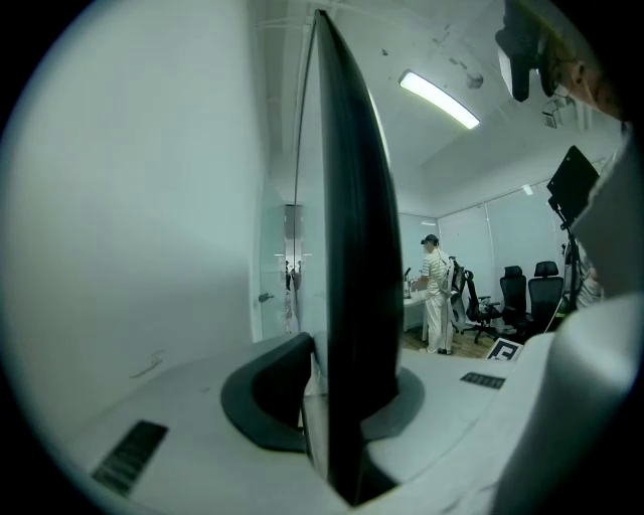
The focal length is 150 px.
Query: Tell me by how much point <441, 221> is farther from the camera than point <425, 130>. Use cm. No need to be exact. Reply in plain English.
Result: The depth gap between point <425, 130> and the farther point <441, 221> is 97 cm.
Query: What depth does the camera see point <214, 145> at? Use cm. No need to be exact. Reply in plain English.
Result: The picture puts point <214, 145> at a depth of 57 cm.
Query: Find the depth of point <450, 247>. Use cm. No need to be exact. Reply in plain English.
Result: In camera coordinates, point <450, 247> has a depth of 262 cm.
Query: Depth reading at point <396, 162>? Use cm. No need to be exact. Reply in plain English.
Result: Measured from the camera, point <396, 162> is 270 cm away.
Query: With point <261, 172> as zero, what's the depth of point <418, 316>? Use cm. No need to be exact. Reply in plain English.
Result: The depth gap between point <261, 172> and the farther point <418, 316> is 98 cm.
